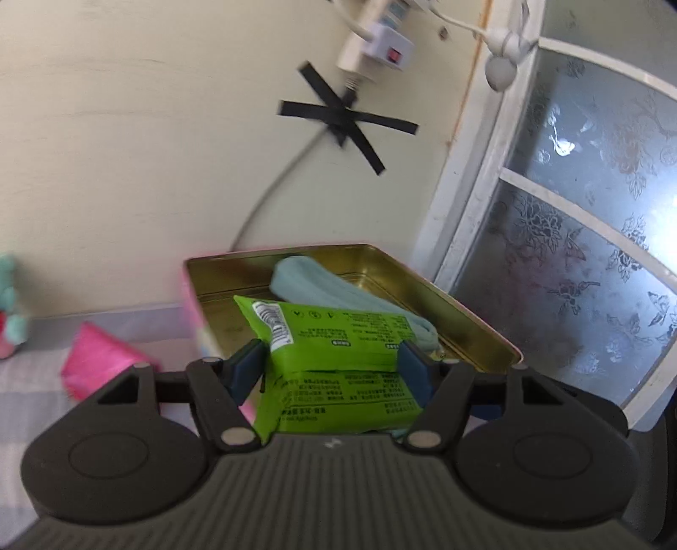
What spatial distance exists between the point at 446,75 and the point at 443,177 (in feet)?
0.625

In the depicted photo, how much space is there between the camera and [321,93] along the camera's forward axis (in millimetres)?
337

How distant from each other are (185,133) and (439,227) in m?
0.456

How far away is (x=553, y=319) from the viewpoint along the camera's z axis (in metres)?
0.437

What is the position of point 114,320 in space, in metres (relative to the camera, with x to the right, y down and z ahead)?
(-0.256, 0.056, 0.307)

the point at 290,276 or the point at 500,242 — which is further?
the point at 500,242

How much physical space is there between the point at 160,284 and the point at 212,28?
0.301 m

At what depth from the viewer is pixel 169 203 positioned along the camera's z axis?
0.313 metres

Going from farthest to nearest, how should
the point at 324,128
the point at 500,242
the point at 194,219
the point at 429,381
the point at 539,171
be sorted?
the point at 500,242 > the point at 539,171 > the point at 324,128 > the point at 194,219 > the point at 429,381

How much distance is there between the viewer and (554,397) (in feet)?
0.227

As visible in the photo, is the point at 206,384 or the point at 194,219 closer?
the point at 206,384

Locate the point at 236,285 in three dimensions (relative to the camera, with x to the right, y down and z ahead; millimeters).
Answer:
(-124, 17, 405)

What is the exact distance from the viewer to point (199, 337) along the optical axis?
11.19 inches

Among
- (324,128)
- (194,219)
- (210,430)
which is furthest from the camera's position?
(324,128)

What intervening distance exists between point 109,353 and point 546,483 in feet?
0.954

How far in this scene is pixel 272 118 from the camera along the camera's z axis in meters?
0.326

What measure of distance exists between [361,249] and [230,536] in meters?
0.480

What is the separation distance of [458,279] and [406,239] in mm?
137

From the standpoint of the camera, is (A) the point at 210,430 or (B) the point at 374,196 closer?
(A) the point at 210,430

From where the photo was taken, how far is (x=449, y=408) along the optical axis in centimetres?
7.0

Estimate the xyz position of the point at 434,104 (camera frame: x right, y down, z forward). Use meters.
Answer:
(0.169, -0.274, 0.445)

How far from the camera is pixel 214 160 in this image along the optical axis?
316mm

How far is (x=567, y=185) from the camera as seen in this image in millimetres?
394
